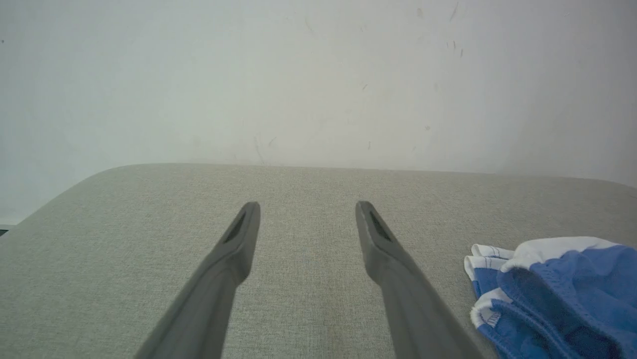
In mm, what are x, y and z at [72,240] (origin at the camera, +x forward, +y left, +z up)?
(266, 273, -74)

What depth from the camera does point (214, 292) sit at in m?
0.066

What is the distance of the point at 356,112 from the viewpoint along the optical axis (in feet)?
1.766

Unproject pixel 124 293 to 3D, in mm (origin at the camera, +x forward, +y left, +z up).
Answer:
(207, 166, -103)

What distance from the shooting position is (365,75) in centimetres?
49.9

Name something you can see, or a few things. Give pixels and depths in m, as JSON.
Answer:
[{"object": "garment", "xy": [557, 295], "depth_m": 0.146}]

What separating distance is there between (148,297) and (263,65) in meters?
0.435

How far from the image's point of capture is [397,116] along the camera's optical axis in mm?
541

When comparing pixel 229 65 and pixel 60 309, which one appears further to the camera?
pixel 229 65

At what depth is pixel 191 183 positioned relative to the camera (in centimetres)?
37.9

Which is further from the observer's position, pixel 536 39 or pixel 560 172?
pixel 560 172

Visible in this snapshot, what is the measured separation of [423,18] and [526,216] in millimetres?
372

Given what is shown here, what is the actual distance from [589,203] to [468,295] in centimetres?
33.2

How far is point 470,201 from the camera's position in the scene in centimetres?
34.4

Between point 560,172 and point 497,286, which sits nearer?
point 497,286

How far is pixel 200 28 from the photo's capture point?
18.23 inches

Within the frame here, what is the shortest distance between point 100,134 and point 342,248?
0.654 metres

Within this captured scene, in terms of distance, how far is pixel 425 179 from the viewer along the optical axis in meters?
0.409
